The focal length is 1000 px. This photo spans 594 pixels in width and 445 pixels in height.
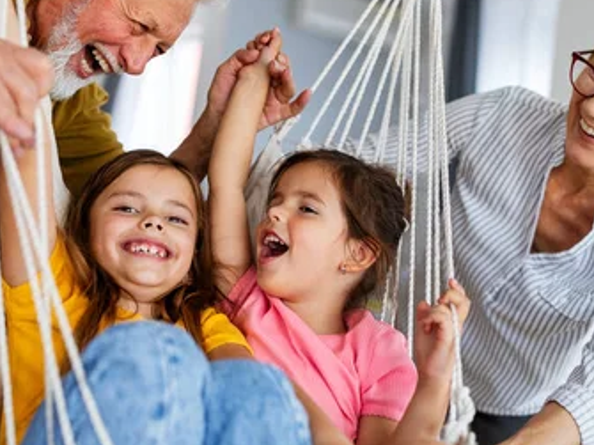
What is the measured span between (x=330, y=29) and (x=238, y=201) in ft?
16.4

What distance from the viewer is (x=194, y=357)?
1.08 m

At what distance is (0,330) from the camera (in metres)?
1.10

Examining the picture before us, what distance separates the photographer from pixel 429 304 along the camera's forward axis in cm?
151

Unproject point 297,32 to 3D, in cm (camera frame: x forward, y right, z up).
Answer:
(645, 0, 124)

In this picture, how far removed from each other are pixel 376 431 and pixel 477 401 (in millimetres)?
465

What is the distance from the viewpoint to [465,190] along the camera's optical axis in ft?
5.95

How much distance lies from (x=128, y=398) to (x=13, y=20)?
47 centimetres

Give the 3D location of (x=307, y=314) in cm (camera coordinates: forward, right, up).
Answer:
(159, 2, -15)

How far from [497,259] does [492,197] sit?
0.11 meters

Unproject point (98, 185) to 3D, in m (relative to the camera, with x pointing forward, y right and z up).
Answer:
(1.52, -0.31, 0.06)

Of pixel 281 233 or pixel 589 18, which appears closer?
pixel 281 233

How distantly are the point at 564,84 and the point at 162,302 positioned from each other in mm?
2792

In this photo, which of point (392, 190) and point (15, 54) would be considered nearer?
point (15, 54)

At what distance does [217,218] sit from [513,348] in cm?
59

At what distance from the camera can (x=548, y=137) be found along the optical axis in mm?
1773

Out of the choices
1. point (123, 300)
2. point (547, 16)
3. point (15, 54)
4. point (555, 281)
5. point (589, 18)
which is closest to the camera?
point (15, 54)

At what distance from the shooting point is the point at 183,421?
1045 millimetres

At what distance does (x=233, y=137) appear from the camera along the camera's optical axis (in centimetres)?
163

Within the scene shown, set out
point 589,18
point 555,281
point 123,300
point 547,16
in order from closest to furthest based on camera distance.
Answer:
point 123,300
point 555,281
point 589,18
point 547,16

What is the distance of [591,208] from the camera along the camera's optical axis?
1.75 m

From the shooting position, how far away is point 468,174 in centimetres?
181
